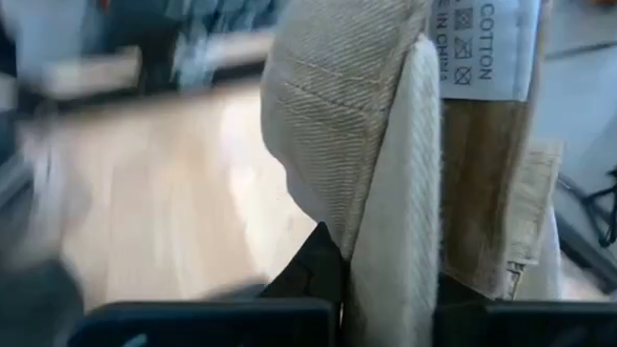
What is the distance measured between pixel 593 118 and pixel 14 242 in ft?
8.764

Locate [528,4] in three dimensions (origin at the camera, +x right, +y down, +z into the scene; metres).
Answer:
(0.055, -0.042, 0.084)

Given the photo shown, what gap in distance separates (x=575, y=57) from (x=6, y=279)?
3.446 m

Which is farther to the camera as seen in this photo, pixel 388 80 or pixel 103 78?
pixel 103 78

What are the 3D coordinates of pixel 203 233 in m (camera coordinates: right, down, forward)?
(-0.118, 0.068, 0.381)

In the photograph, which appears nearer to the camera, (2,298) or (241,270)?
(2,298)

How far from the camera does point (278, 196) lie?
420mm

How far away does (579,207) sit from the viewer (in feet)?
4.946

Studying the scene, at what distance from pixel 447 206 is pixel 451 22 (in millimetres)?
54

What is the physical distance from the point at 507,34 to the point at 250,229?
334mm

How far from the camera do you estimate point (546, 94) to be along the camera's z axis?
224.4 cm

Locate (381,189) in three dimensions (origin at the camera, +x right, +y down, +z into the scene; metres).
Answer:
(0.015, 0.003, 0.070)

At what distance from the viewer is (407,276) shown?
0.061 m

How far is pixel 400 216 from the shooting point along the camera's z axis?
6.4 cm

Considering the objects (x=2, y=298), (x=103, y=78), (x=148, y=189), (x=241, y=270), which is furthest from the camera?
(x=103, y=78)

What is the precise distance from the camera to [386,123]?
7.0 cm

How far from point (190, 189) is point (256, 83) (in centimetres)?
26.8

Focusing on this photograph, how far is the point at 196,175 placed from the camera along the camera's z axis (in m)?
0.451

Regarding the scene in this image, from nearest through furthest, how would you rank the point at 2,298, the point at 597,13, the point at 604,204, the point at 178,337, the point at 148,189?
the point at 178,337 → the point at 2,298 → the point at 148,189 → the point at 604,204 → the point at 597,13

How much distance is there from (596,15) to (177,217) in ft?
14.049

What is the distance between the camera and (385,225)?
6.8cm

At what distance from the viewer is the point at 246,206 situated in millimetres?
408

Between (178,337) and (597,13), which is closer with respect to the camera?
(178,337)
